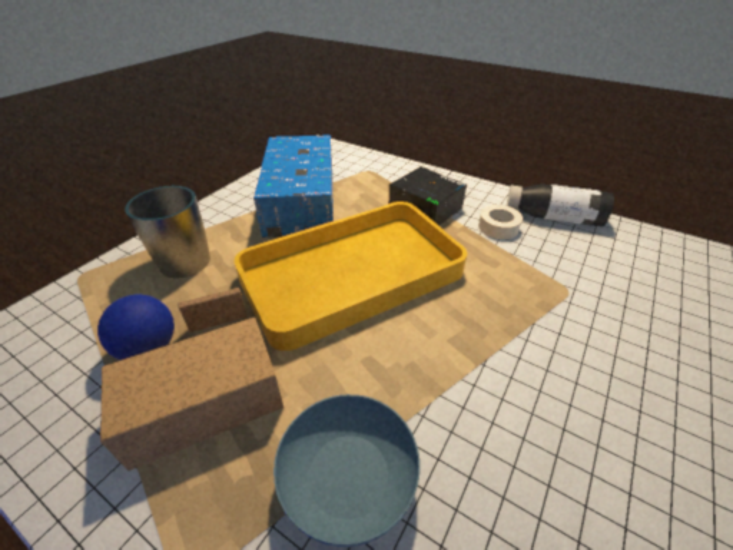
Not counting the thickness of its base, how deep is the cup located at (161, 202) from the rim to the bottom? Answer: ~7.9 centimeters.
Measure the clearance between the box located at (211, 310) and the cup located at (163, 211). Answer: ~7.6 centimeters.
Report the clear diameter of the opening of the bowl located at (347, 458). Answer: ~9.5 centimeters.
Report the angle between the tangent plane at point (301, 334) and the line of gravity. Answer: ~1°.
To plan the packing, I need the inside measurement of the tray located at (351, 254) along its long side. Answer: ~22.1 centimeters.
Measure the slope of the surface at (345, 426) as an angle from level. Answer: ~31°.
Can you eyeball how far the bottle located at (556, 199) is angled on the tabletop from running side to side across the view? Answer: ~16°.
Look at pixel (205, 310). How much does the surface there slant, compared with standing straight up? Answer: ~1°.
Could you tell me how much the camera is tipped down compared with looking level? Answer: ~42°.
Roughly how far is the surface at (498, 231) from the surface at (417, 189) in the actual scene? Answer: ~11.6 centimeters.
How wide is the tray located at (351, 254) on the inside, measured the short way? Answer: ~12.5 centimeters.
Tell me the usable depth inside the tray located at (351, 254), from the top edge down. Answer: ~2.3 centimeters.
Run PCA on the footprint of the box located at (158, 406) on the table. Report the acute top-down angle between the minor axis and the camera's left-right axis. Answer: ~64°.
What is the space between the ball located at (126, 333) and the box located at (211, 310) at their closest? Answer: ~0.7 centimeters.
